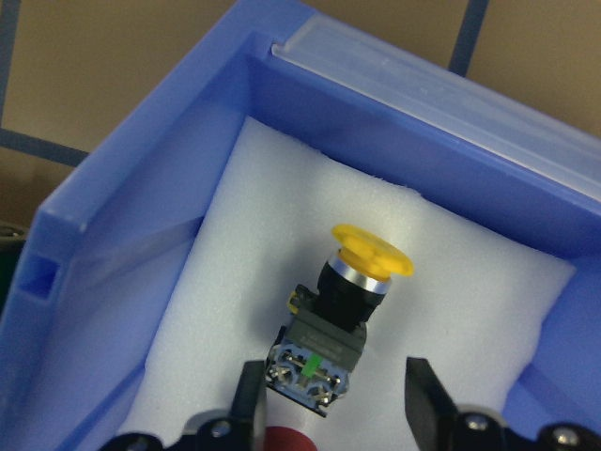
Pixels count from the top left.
Tell me the up/down offset of the yellow button @ 343,323 relative to the end effector's line of sight in the wrist image. Use millimeters. Answer in JSON. Count down as positive.
Answer: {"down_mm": -12}
How far in front of the tool tip does the yellow button @ 343,323 sit along the approach axis, ignoring sideways offset? Use millimeters. Answer in JSON.
Answer: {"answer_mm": 34}
How far must I translate sideways so my jaws align with the yellow button @ 343,323? Use millimeters. Answer in JSON. Count right as positive.
Answer: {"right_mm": 6}
